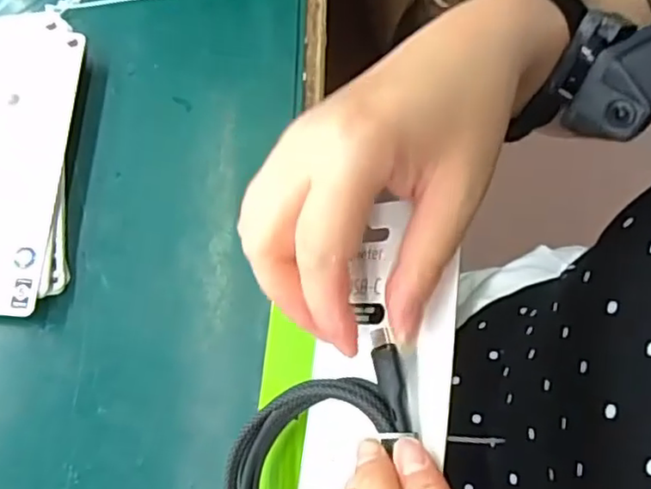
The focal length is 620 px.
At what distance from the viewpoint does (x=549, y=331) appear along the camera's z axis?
1.072ft

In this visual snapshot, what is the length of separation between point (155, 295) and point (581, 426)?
0.23 m

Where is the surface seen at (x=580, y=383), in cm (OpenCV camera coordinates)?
(11.4, 6.3, 28.1)

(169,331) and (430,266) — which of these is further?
(169,331)

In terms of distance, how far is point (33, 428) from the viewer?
1.051ft

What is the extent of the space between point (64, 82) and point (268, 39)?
0.425 feet

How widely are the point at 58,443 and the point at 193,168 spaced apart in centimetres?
17.3

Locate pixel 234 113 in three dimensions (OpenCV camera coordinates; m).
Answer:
(-0.056, -0.080, 0.382)

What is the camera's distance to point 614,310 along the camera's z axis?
0.886ft

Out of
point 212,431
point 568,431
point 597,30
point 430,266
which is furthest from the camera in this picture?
point 212,431

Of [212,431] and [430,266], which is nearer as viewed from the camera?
[430,266]

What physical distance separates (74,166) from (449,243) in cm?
25.1

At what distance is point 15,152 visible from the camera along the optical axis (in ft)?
1.18

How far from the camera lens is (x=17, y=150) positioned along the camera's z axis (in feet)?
1.18

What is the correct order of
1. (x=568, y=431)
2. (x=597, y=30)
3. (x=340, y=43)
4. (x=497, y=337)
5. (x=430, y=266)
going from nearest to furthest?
(x=430, y=266) < (x=597, y=30) < (x=568, y=431) < (x=497, y=337) < (x=340, y=43)

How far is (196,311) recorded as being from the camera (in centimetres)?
34.4

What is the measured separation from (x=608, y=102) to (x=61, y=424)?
301mm

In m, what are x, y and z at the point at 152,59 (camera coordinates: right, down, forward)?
(-0.111, -0.118, 0.397)

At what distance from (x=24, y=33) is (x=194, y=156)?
133 mm

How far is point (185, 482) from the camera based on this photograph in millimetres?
312

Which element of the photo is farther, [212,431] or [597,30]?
[212,431]

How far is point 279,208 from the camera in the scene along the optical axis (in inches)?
8.95

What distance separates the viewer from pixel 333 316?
0.22 m
